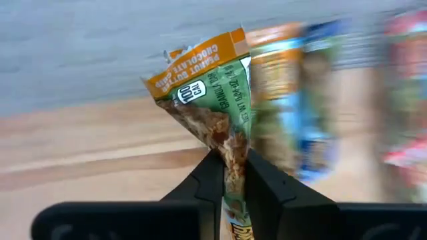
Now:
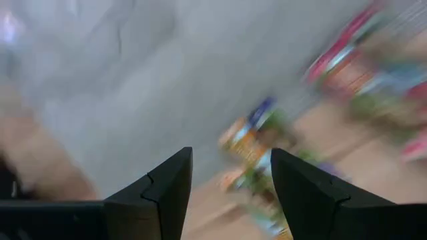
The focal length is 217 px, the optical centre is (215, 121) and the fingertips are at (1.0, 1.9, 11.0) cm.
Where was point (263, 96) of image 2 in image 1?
[333, 16]
